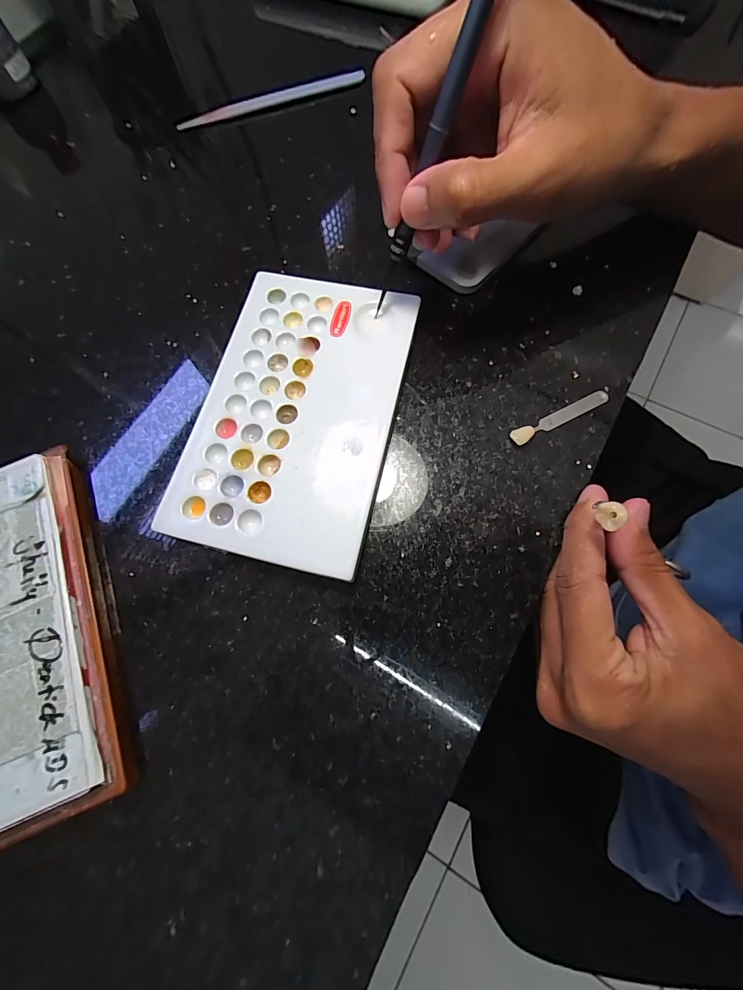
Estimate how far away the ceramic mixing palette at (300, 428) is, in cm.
18.7
